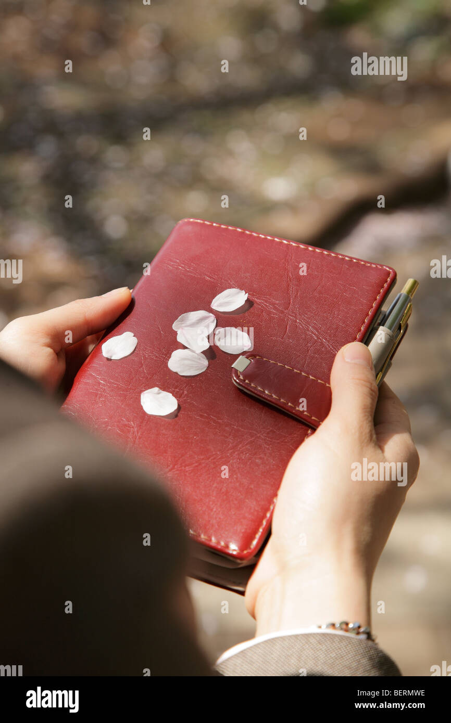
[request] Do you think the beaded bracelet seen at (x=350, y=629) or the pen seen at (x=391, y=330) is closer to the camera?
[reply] beaded bracelet
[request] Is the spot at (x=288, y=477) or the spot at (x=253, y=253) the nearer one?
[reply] spot at (x=288, y=477)
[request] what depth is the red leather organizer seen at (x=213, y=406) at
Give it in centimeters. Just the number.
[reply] 46.7
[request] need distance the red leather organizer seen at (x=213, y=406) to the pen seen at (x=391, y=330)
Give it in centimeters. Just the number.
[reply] 12.4
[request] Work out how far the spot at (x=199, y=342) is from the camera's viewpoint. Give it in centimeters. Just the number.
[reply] 48.3
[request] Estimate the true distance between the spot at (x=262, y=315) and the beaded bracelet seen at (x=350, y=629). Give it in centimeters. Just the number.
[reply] 19.2
